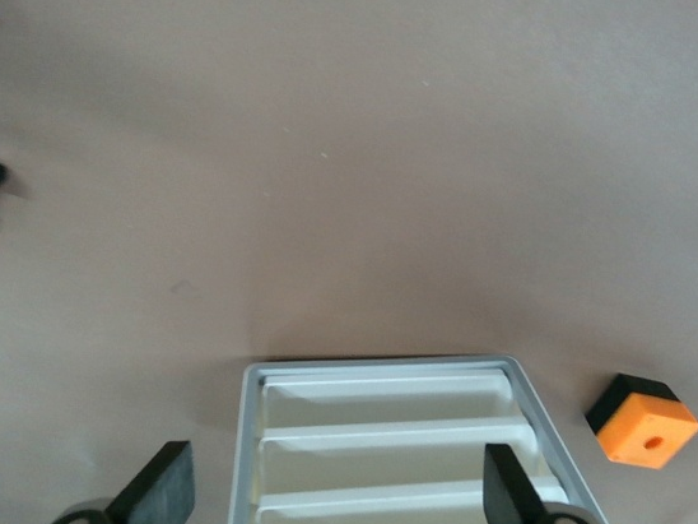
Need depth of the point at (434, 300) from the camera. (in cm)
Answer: Approx. 48.3 centimeters
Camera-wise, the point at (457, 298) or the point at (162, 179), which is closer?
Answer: The point at (162, 179)
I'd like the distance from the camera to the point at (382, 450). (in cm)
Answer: Approx. 45.1 centimeters
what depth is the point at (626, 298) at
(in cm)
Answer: Approx. 49.4 centimeters
